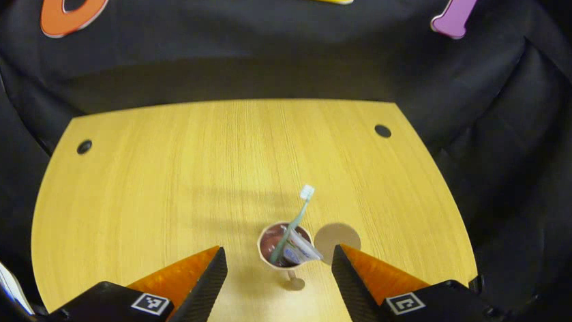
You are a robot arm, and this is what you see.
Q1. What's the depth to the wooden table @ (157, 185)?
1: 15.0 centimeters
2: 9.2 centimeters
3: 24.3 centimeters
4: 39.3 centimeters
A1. 4

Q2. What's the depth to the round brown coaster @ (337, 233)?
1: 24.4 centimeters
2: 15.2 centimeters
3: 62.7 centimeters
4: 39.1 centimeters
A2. 4

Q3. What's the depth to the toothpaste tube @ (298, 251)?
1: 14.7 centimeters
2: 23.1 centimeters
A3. 2

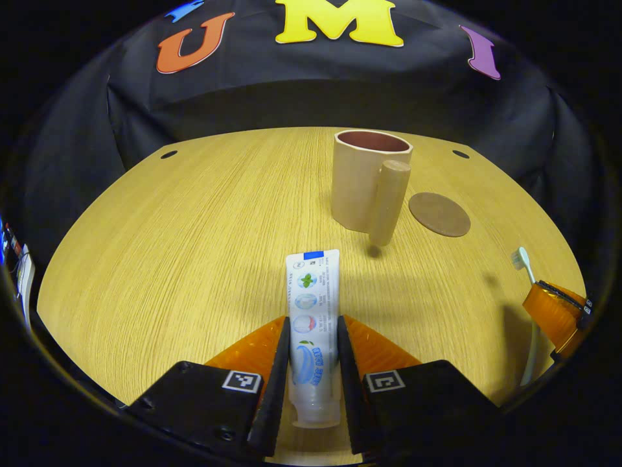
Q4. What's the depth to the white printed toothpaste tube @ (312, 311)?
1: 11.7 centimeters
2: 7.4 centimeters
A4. 1

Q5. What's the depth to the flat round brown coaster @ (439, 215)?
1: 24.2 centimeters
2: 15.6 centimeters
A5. 1

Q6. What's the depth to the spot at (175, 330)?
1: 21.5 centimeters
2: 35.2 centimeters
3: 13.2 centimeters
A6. 3

